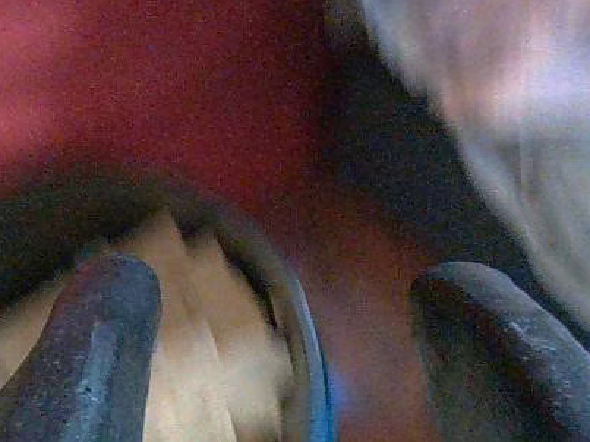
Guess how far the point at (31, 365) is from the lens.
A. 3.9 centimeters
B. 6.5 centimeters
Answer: B
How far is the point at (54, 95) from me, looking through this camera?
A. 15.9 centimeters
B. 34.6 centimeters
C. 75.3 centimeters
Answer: B
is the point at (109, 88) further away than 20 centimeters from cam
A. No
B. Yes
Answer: B
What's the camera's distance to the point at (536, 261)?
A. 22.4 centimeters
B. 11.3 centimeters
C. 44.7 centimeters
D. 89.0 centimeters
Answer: C
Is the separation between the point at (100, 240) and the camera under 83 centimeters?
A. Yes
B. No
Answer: A
